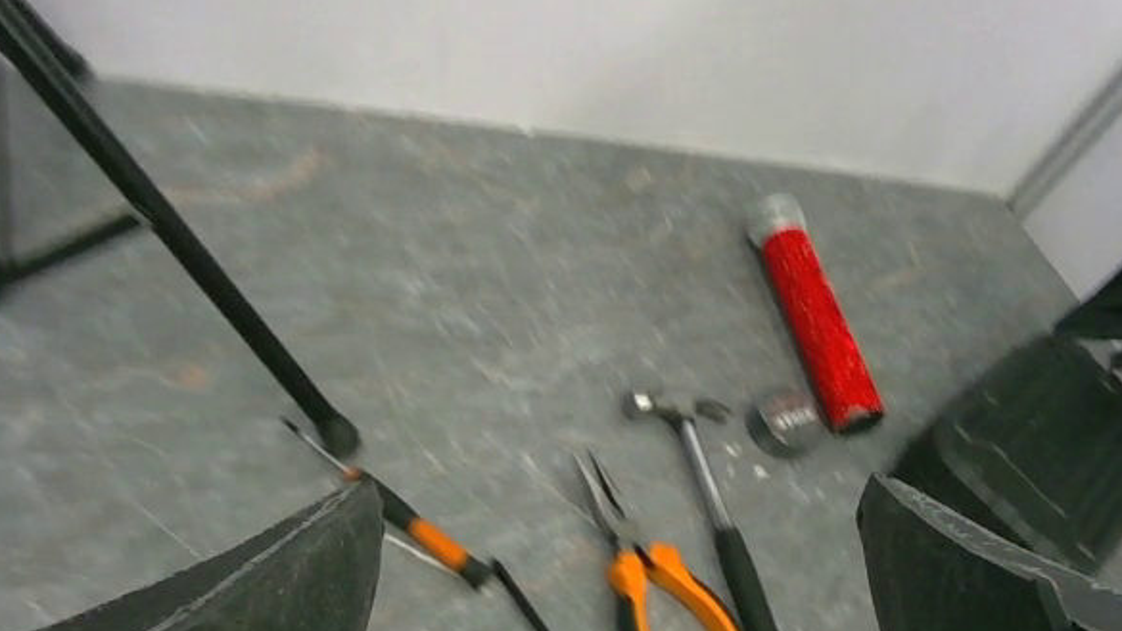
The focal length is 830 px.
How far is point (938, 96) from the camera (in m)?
0.82
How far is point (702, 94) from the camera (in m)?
0.74
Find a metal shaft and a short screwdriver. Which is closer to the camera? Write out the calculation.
Metal shaft: pixel (683, 424), depth: about 54.9 cm
Short screwdriver: pixel (430, 537), depth: about 43.5 cm
Compare the depths: 43.5 < 54.9
Closer: short screwdriver
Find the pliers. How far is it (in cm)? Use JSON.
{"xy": [651, 562], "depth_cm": 46.9}
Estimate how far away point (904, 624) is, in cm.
12.6
